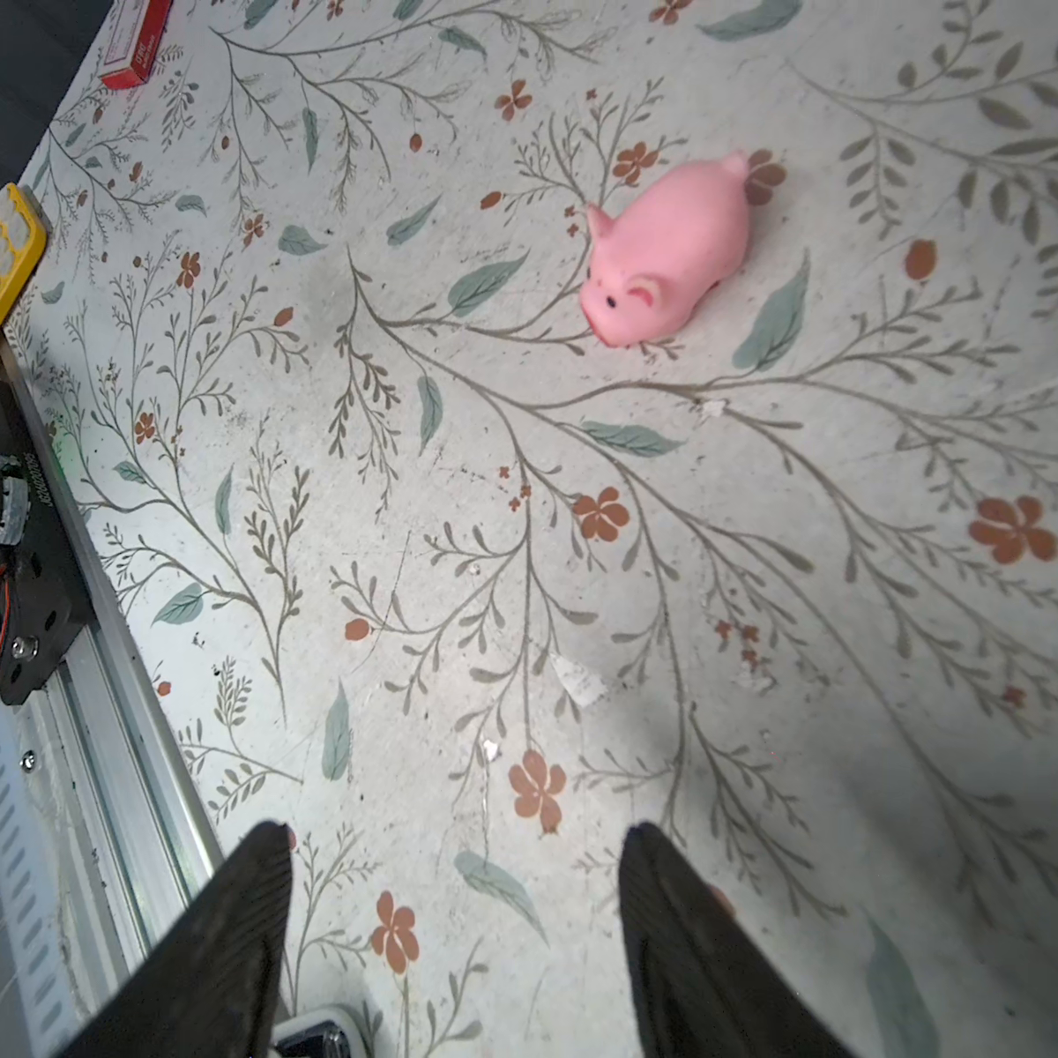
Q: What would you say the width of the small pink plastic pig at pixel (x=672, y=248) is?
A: 3.9 cm.
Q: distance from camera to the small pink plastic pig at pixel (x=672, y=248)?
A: 14.8 cm.
